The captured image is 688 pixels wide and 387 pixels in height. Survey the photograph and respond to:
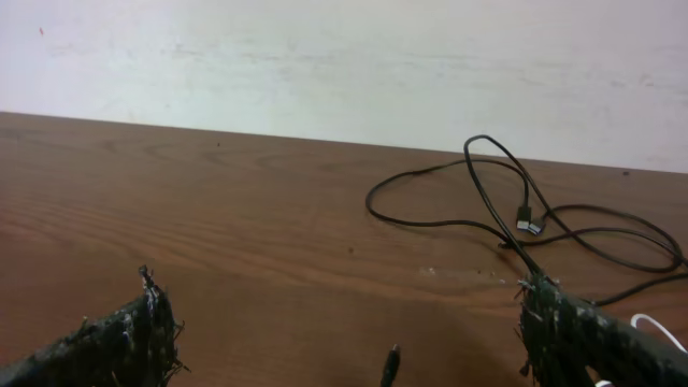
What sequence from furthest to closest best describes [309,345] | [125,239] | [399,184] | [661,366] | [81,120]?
[81,120] → [399,184] → [125,239] → [309,345] → [661,366]

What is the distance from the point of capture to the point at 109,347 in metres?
0.072

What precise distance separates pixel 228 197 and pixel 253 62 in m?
0.257

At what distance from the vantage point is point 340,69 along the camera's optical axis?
57.0 centimetres

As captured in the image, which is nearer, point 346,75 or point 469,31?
point 469,31

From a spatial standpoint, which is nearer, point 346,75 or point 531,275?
point 531,275

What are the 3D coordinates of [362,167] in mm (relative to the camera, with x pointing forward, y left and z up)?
(547, -34, 39)

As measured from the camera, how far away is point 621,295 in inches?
12.83

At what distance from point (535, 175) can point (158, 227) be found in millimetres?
534

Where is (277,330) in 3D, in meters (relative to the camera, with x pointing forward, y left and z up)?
(0.289, 0.052, -0.115)

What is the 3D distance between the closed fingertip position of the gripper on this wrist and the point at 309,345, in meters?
0.204

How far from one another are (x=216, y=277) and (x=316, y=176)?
226 millimetres

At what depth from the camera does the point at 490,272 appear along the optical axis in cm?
35.2

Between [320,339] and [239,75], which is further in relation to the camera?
[239,75]

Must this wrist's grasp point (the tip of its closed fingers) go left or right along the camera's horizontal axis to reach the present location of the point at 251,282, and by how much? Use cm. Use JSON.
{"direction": "left", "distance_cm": 8.6}

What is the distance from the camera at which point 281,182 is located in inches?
19.80

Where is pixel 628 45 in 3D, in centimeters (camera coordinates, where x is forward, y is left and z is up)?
(48.8, -40.6, 20.7)

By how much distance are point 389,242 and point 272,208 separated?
0.515ft

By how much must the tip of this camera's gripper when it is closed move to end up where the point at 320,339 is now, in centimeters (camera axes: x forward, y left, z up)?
(18.8, 1.6, -8.5)

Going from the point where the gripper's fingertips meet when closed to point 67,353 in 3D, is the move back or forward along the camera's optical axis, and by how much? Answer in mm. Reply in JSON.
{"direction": "back", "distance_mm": 29}

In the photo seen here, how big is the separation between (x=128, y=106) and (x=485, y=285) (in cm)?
69.6

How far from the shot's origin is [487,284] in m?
0.337

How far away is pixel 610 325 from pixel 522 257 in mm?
340

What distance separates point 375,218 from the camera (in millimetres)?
429

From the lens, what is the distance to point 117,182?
1.629 ft

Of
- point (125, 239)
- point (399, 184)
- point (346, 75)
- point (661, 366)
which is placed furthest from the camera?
point (346, 75)

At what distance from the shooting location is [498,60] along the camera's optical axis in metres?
0.526
